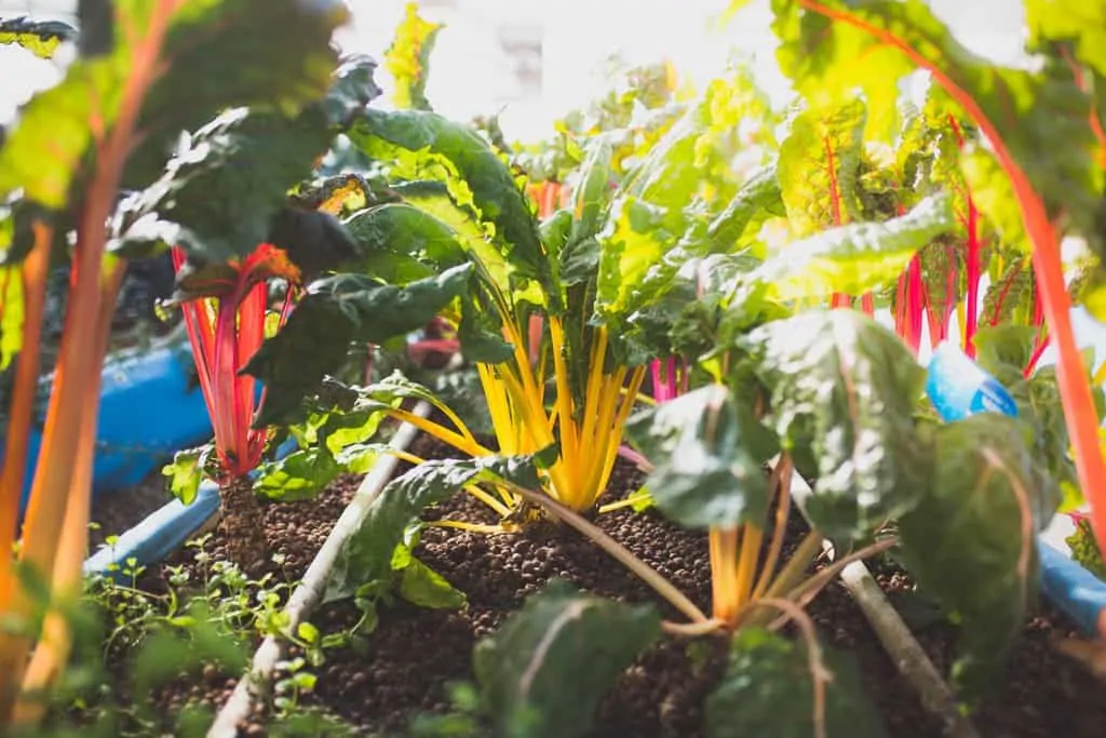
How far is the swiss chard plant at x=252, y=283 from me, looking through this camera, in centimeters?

Roughly 86.0 cm from the viewpoint.

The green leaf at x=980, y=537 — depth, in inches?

About 26.3 in.

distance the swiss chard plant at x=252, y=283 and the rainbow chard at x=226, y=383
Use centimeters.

10.3 cm

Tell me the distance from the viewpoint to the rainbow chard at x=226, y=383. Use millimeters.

Maybe 926 mm.

